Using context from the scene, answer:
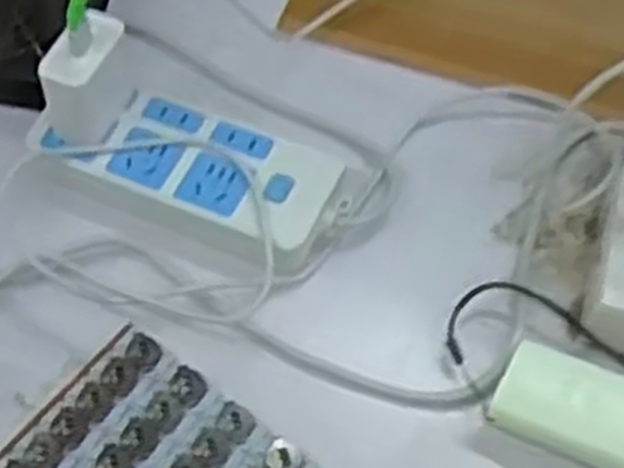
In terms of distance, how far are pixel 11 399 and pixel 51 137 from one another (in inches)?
5.96

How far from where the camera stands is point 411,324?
53.1 centimetres

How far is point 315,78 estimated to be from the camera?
2.048 feet

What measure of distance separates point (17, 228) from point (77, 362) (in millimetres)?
87

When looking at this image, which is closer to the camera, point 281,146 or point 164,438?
point 164,438

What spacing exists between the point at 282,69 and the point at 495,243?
166 millimetres

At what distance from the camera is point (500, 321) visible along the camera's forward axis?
52.8cm

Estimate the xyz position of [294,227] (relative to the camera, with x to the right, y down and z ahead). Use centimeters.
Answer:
(-0.9, -0.3, 52.8)

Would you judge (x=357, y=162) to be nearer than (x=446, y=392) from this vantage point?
No

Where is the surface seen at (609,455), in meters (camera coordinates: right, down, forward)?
(0.133, 0.101, 0.475)

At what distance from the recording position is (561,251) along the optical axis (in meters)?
0.562

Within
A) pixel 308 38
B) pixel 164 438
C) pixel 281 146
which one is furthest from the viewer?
pixel 308 38

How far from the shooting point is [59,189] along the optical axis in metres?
0.552

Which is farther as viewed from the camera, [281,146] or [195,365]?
[281,146]

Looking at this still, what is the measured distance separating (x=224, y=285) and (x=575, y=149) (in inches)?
8.30

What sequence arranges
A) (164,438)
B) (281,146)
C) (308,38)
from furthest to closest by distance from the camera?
(308,38) → (281,146) → (164,438)

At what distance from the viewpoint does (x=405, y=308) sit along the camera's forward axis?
537 mm

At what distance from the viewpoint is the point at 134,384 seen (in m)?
0.499

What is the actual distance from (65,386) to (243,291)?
0.106 m

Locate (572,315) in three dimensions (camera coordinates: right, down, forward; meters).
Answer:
(0.130, 0.042, 0.537)

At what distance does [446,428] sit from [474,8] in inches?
10.87

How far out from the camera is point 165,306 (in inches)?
20.26

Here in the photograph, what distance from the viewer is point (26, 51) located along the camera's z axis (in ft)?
1.884
